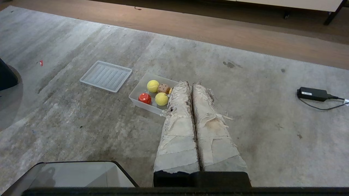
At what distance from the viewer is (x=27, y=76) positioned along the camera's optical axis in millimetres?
1110

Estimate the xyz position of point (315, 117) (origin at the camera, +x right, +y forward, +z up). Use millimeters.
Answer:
(641, 785, -84)

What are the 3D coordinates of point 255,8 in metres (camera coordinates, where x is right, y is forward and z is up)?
(0.619, 1.334, 0.696)

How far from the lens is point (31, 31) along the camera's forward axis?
1.441 m

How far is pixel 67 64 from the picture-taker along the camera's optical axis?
1141 mm

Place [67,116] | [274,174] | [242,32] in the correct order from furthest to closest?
[242,32] > [67,116] > [274,174]

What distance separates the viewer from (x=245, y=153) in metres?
0.715

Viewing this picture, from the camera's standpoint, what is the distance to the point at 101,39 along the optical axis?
1275 mm

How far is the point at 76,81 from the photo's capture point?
41.07 inches

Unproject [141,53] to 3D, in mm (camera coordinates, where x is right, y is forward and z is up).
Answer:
(-220, 1141, 297)

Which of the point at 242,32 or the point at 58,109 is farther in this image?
the point at 242,32

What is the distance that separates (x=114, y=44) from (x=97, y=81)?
35.4 cm

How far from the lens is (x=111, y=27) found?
1.364m

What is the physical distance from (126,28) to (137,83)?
0.593 metres

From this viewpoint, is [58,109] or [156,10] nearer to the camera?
[58,109]

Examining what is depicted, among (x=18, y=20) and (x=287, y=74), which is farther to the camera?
(x=18, y=20)

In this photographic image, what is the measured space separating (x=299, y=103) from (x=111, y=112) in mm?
924

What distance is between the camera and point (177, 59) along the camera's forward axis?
1.075m

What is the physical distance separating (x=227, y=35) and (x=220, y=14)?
0.261 m

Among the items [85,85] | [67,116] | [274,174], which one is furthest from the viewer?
[85,85]

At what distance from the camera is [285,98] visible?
0.851 metres

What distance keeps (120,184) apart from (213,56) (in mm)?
865

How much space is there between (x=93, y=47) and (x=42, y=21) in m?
0.718
